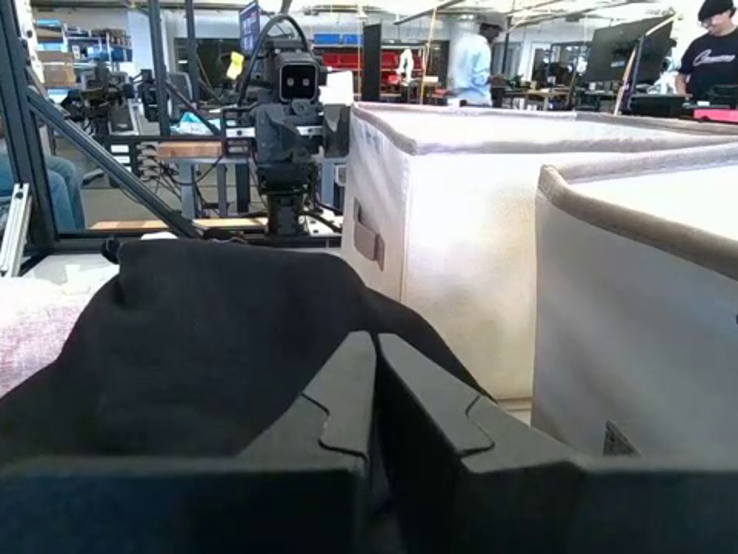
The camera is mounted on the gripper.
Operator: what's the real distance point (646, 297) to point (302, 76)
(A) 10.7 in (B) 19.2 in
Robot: B
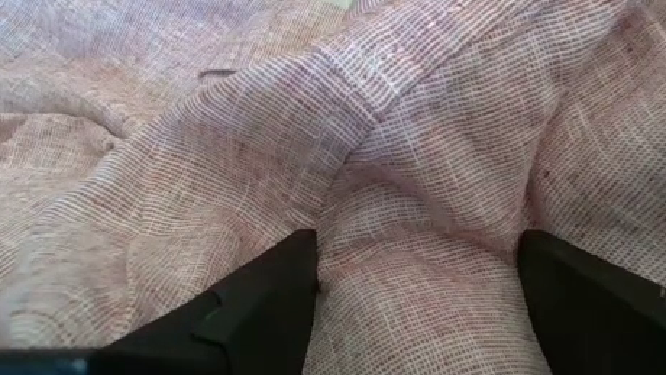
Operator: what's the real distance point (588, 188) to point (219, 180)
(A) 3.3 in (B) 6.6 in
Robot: A
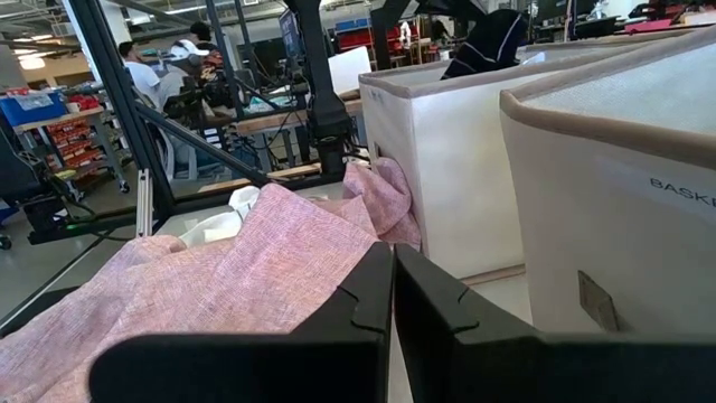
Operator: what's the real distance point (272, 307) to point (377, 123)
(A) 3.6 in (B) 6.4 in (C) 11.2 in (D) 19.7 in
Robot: C
